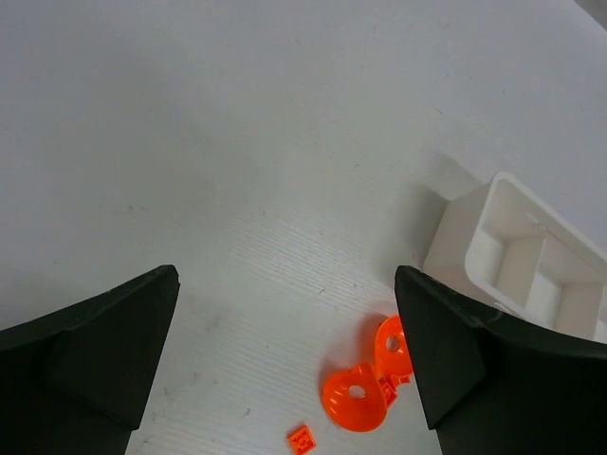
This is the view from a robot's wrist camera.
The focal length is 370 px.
[request] Which is further off, point 510,296 or point 136,148?
A) point 136,148
B) point 510,296
[reply] B) point 510,296
[request] Point 52,254 is how far from the camera?
A) 225 mm
B) 315 mm
C) 160 mm
D) 442 mm
[reply] A) 225 mm
[request] How far into the scene is point 551,188, counting from the camera?
A) 214 mm
B) 399 mm
C) 62 mm
D) 115 mm
[reply] B) 399 mm
[request] I'm checking: point 374,354 further than 150 mm from the camera?
A) Yes
B) No
[reply] A) Yes
[request] At what distance from the camera does point 420,223 appear?
A) 463 mm
B) 328 mm
[reply] B) 328 mm
[request] Depth of point 340,130 from the viewer?
A) 220 mm
B) 311 mm
[reply] B) 311 mm
[request] Point 420,223 to point 136,148, how far?
A) 235 mm
B) 473 mm
C) 1911 mm
D) 951 mm
[reply] A) 235 mm
[request] how far between point 510,296 and point 374,354
A) 307 mm
B) 64 mm
C) 29 mm
D) 140 mm
[reply] D) 140 mm
